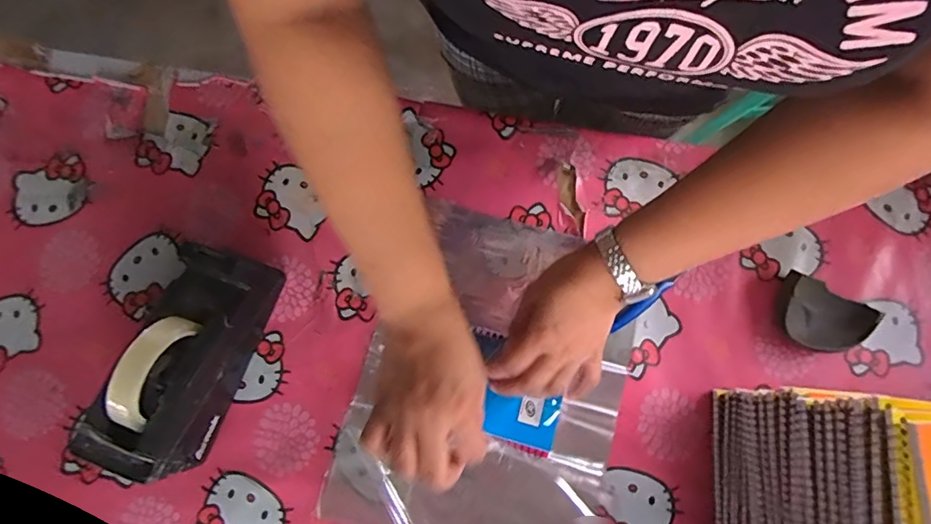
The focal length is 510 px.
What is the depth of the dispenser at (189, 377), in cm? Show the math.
Edge pixels: (235, 252), (122, 477)
Physical size ≈ 22.7 cm
Apparent size = √((235 - 122)² + (477 - 252)²) = 252 px
Distance = focal length · physical size / apparent size = 510 · 22.7 / 252 = 45.9 cm
